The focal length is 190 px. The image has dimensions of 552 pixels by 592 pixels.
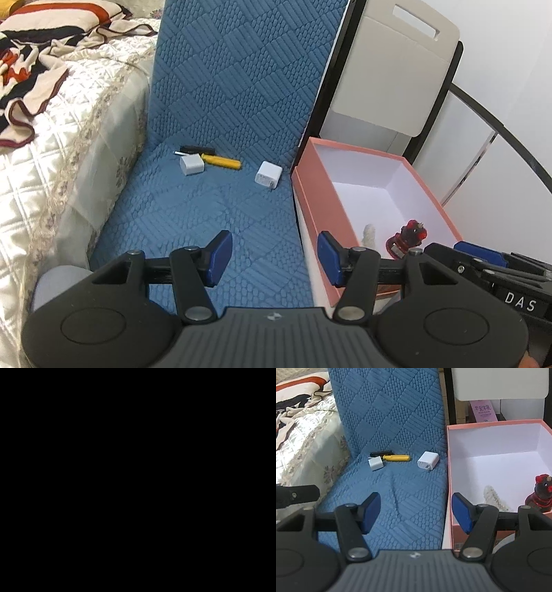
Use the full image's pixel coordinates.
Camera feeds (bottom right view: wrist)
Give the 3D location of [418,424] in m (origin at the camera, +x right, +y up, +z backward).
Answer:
(0.013, 0.170, -0.579)

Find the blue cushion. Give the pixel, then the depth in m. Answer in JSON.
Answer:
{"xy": [387, 393], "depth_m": 0.535}

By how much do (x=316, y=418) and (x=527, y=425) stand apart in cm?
74.7

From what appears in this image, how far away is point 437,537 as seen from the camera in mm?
417

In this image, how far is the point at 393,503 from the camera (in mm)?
516

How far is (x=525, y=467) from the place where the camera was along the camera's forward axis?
514 mm

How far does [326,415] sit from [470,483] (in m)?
0.58

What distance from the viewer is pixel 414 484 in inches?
22.13

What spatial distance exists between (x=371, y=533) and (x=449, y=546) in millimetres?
186

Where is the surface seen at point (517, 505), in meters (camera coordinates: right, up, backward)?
(0.251, -0.071, -0.426)

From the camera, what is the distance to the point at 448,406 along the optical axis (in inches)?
20.54

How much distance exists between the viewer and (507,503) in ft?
1.43

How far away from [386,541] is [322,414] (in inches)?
21.96

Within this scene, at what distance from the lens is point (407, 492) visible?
542 millimetres

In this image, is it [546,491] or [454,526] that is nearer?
[454,526]

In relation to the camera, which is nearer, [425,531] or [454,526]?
[454,526]

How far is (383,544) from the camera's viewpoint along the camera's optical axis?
424mm

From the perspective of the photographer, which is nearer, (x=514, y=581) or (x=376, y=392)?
(x=514, y=581)
